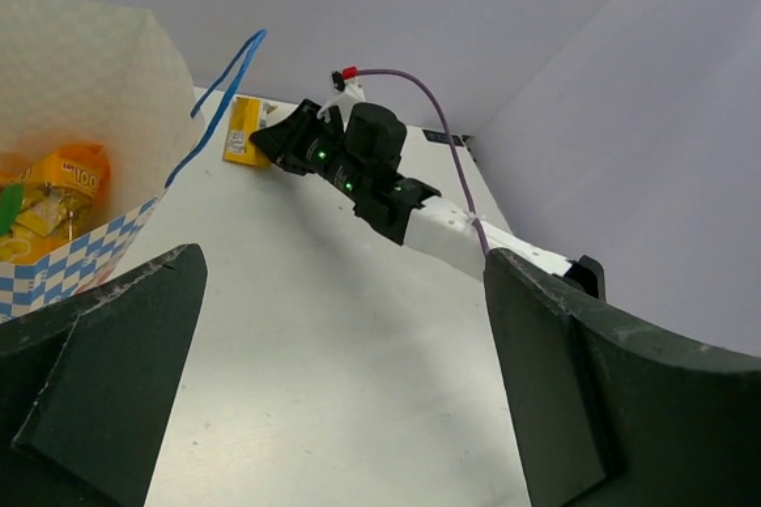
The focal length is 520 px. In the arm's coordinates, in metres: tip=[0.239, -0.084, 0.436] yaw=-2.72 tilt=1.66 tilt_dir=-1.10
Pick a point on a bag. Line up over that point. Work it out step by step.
Bag: pixel (43, 194)
Going straight down, the gripper lands: below the image
Gap right in the image ≈ -0.140 m
Gap up in the image ≈ 0.228 m
Image right, in the arm's axes = (cos(yaw), sin(yaw)) = (cos(-2.72), sin(-2.72)) = (-0.912, -0.409)
Image up, in the arm's axes = (-sin(yaw), cos(yaw)) = (0.409, -0.912)
Move = gap right × image right + gap up × image up = -0.140 × (-0.912, -0.409) + 0.228 × (0.409, -0.912) = (0.221, -0.151) m
Target = tip + move = (0.239, -0.084) + (0.221, -0.151) = (0.460, -0.235) m
Length of the move = √(0.221² + (-0.151)²) = 0.268 m
Lined up before moving (within 0.02 m)? 0.268 ≥ 0.02, so no
